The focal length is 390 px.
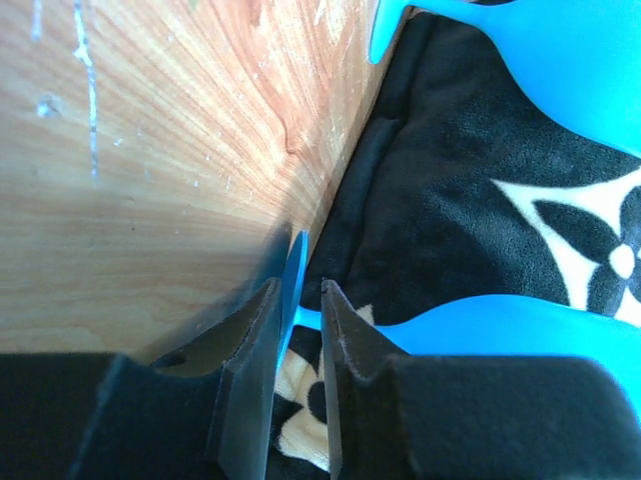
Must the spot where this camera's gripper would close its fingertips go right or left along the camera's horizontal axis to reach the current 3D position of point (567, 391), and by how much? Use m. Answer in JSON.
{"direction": "right", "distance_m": 0.027}

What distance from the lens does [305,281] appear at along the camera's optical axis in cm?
28.7

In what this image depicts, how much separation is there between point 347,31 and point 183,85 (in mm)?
104

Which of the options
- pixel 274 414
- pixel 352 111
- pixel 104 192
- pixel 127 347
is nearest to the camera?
pixel 104 192

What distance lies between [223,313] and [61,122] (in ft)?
0.33

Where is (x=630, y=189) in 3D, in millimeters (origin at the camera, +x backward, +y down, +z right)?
(-241, -30, 196)

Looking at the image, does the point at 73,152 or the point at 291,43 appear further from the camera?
the point at 291,43

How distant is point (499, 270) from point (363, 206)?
0.328 ft

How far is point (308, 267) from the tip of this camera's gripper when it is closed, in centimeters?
14.0

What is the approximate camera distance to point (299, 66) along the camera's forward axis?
11.4cm

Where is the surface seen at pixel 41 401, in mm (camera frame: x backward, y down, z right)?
(-31, 13, -22)

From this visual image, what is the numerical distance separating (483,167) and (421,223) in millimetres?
51

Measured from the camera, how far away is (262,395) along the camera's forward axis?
103mm

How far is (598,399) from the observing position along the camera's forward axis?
32 millimetres

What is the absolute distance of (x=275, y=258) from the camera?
182 millimetres

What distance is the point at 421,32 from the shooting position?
284mm

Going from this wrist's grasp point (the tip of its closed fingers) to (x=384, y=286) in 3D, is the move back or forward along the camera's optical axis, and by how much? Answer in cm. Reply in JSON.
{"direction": "forward", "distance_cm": 10.7}

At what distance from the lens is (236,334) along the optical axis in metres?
0.09

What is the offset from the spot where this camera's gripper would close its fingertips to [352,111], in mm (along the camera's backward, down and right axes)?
(-74, -92, 26)

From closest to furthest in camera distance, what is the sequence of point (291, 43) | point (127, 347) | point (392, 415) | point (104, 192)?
point (392, 415) < point (104, 192) < point (127, 347) < point (291, 43)

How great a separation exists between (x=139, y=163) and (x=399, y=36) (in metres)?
0.28

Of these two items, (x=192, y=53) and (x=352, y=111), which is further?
(x=352, y=111)

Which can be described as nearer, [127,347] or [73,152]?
[73,152]

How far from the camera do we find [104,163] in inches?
2.15

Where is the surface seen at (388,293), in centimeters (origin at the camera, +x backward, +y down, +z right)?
(-25.4, 3.6, 4.6)

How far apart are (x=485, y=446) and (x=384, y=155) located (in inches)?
10.72

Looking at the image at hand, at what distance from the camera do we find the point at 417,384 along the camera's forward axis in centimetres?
3.3
